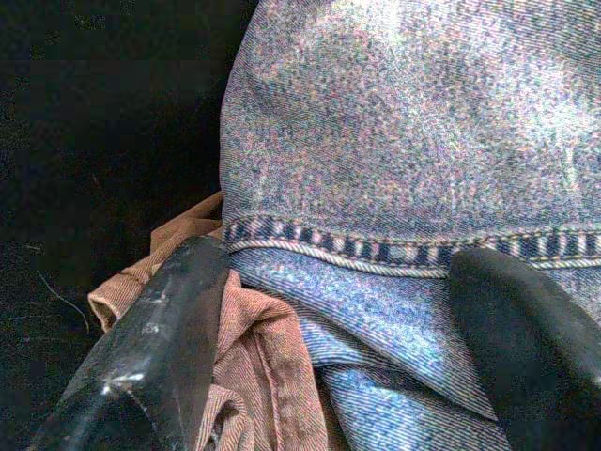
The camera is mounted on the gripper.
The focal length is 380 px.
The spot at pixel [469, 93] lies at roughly 101 millimeters from the camera.
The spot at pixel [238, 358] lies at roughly 92 millimeters from the camera.
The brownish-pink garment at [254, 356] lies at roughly 92 millimeters from the camera.
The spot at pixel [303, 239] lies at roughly 104 millimeters from the camera.
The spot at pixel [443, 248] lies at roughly 102 millimeters from the camera.
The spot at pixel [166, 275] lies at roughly 75 millimeters from the camera.
